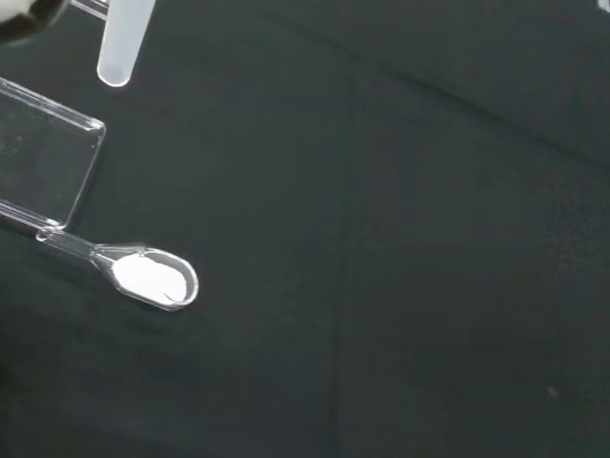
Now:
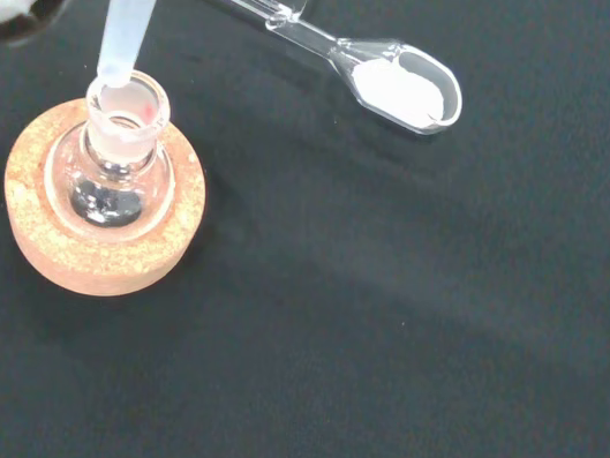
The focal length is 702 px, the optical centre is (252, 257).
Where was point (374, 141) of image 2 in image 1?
[132, 319]
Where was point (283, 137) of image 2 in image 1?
[55, 325]
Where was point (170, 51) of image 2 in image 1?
out of view
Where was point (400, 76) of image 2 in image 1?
[151, 266]
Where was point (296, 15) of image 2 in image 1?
[62, 227]
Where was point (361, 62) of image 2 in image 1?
[115, 261]
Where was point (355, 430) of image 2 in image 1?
out of view
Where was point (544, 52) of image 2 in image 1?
[265, 234]
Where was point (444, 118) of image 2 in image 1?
[186, 297]
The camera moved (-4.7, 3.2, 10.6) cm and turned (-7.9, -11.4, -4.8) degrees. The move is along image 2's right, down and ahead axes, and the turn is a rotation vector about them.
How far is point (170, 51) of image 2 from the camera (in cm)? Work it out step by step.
Same point in image 1: out of view, so can't triangulate
Depth by eye: about 33.9 cm
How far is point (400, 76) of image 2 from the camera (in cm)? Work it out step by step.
Same point in image 1: (151, 266)
Lens distortion: small
Corrected for the turn = (151, 266) rotated by (7.9, 11.4, 4.8) degrees = (295, 166)
Parallax in x = 295 - 400 = -105 px
Pixels from centre = 295 - 252 = 43 px
Depth = (focal length * move right - pixels from centre * move ahead) / parallax = (702 * (-4.7) - 43 * 10.6) / (-105) = (-3299.4 - 455.8) / (-105) = -3755.2 / (-105) = 35.8 cm
